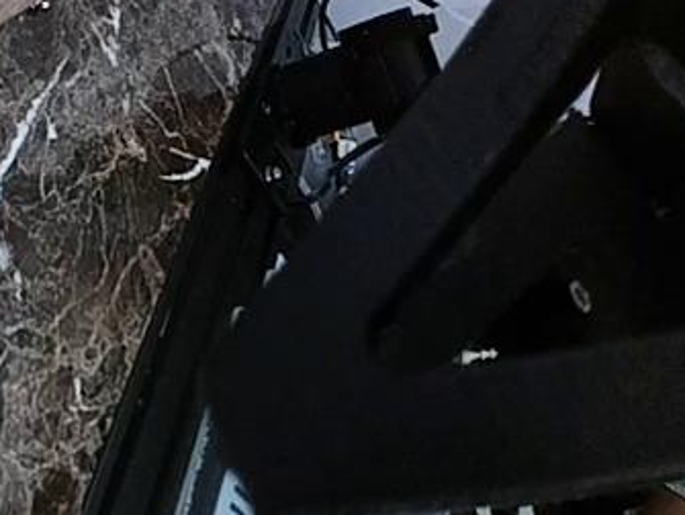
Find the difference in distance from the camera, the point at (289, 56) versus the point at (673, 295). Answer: Approximately 18.2 inches
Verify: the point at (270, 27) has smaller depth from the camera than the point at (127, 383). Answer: No
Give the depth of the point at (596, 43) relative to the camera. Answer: Approximately 2.3 inches
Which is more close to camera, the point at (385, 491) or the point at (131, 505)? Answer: The point at (385, 491)
